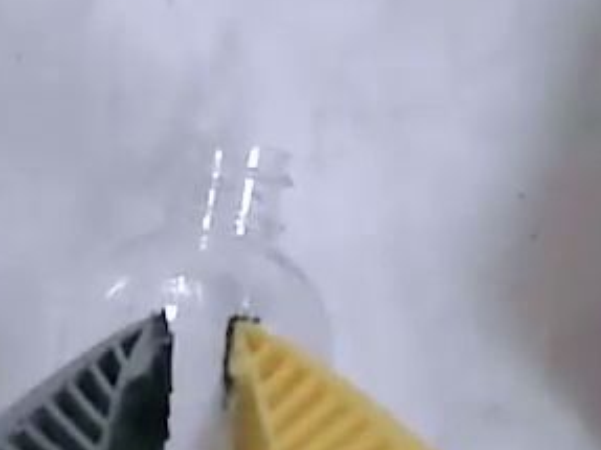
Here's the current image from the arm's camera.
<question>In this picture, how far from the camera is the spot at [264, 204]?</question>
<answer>Looks like 15.7 cm.</answer>
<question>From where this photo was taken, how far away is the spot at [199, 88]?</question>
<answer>It's about 15.3 cm away.</answer>
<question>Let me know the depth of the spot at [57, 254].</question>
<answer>It's roughly 15.3 cm from the lens.</answer>
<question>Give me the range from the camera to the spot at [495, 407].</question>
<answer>16.7 cm, roughly.</answer>
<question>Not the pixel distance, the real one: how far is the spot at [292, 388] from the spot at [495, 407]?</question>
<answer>The distance is about 5.5 cm.</answer>
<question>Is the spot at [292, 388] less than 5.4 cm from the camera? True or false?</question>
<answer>false</answer>
